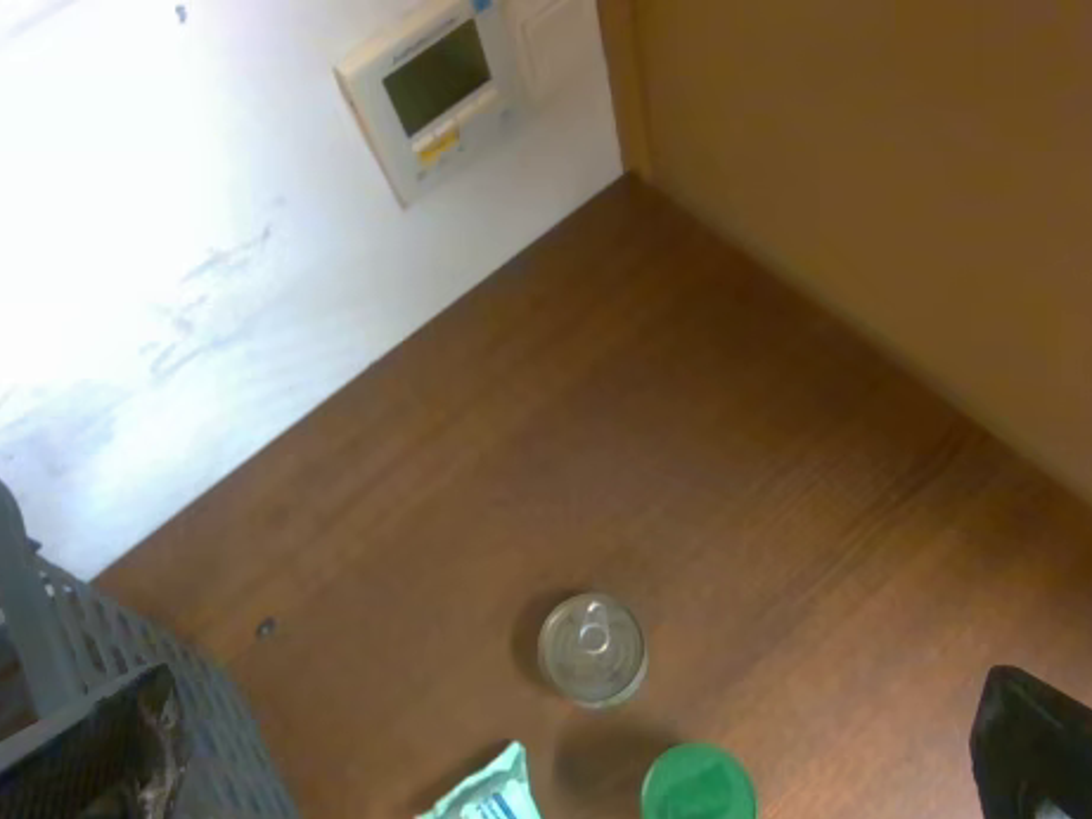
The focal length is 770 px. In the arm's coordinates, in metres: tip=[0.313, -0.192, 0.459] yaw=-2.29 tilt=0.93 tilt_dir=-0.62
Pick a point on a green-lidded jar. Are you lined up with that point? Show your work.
Green-lidded jar: at (699, 805)
Spot straight below the gripper: (683, 809)
Gap right in the picture ≈ 0.009 m
Gap up in the picture ≈ 0.002 m
Picture right, in the arm's axes = (cos(yaw), sin(yaw)) = (cos(-2.29), sin(-2.29)) = (-0.659, -0.752)
Picture up, in the arm's axes = (-sin(yaw), cos(yaw)) = (0.752, -0.659)
Move = gap right × picture right + gap up × picture up = 0.009 × (-0.659, -0.752) + 0.002 × (0.752, -0.659) = (-0.004, -0.008) m
Goal = tip + move = (0.313, -0.192) + (-0.004, -0.008) = (0.309, -0.200) m
Distance to move = √((-0.004)² + (-0.008)²) = 0.009 m
Lined up (within 0.02 m)? 0.009 < 0.02, so yes
